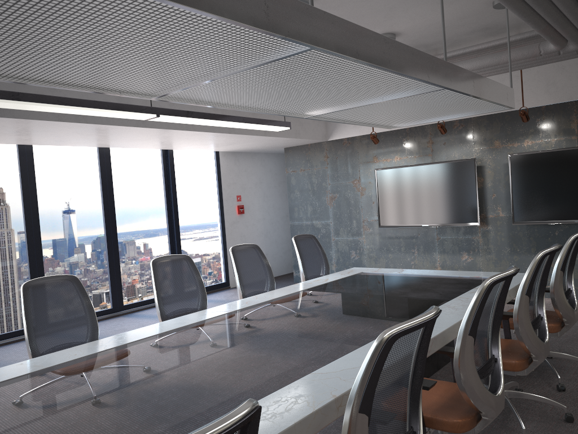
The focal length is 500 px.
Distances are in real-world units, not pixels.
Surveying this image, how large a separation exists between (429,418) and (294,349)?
768 mm

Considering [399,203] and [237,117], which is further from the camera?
[399,203]

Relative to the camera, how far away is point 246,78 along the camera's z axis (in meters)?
3.00

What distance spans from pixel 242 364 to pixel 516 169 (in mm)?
5446

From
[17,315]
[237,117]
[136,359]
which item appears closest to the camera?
[136,359]

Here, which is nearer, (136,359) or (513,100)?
(136,359)

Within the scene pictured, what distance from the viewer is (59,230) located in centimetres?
705

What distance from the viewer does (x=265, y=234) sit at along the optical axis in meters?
10.2

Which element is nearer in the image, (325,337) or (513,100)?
(325,337)

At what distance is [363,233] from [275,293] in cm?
422

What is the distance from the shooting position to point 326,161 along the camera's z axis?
8796mm

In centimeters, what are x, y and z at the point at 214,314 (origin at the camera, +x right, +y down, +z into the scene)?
(-56, 73, 377)

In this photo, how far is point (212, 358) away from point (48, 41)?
5.66 feet

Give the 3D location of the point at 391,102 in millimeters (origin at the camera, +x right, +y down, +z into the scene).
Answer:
(858, -957, 4190)

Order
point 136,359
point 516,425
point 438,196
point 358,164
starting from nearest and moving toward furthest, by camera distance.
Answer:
1. point 136,359
2. point 516,425
3. point 438,196
4. point 358,164

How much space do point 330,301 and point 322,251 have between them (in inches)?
70.9

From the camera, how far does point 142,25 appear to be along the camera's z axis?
79.5 inches

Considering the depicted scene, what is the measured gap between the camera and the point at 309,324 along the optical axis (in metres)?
3.28

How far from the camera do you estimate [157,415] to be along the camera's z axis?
2010 millimetres

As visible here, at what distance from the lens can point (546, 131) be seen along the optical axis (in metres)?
6.54

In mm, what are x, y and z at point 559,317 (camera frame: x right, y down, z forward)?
(2093, 779, 3871)

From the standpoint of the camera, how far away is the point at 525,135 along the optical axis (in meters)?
6.70

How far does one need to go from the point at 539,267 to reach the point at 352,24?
5.93 feet
